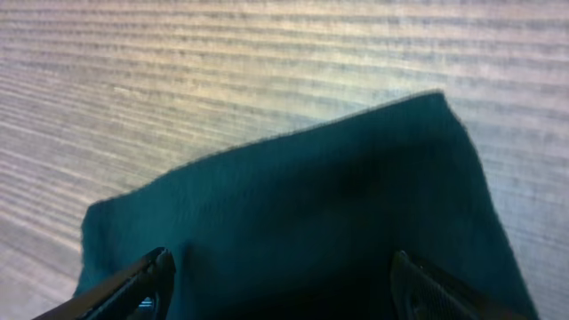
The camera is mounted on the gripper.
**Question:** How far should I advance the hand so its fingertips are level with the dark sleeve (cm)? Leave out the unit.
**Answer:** 2.3

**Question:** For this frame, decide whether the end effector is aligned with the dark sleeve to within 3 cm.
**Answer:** Yes.

